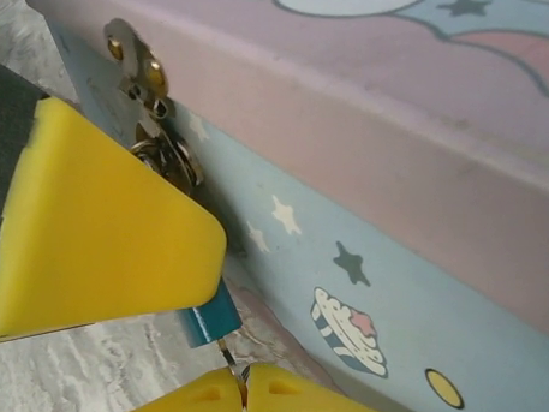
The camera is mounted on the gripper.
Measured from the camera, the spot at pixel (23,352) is 8.3 inches away.
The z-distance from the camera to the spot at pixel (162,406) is 2.9 inches.
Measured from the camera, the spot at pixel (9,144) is 2.4 inches away.
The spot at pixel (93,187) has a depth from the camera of 2.7 inches.
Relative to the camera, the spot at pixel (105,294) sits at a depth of 2.9 inches.
